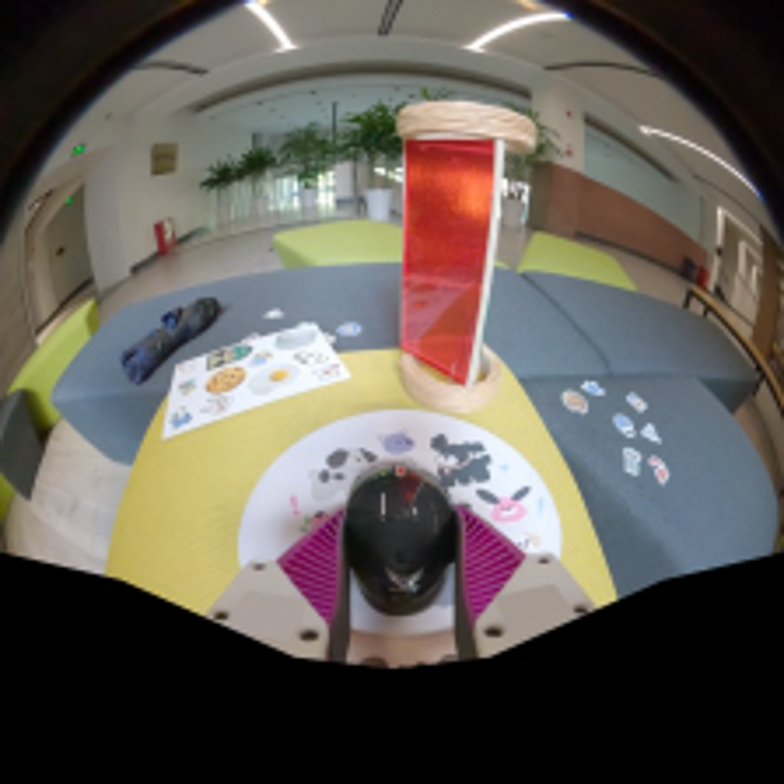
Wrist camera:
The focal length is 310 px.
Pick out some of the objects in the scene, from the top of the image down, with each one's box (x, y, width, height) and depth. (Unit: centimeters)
- green potted plant: [500, 105, 60, 123]; 331.6 cm
- green potted plant: [276, 122, 56, 88]; 416.7 cm
- green potted plant: [238, 147, 38, 70]; 410.6 cm
- green potted plant: [200, 158, 38, 66]; 408.8 cm
- red fire extinguisher: [154, 217, 21, 39]; 327.5 cm
- lime green ottoman: [273, 220, 129, 50]; 95.2 cm
- lime green ottoman: [518, 231, 119, 59]; 99.4 cm
- dark blue folded umbrella: [122, 298, 98, 87]; 39.9 cm
- small sticker: [560, 388, 28, 25]; 35.6 cm
- small sticker: [168, 406, 24, 24]; 26.3 cm
- small sticker: [612, 413, 25, 25]; 32.2 cm
- small sticker: [623, 448, 17, 28]; 27.6 cm

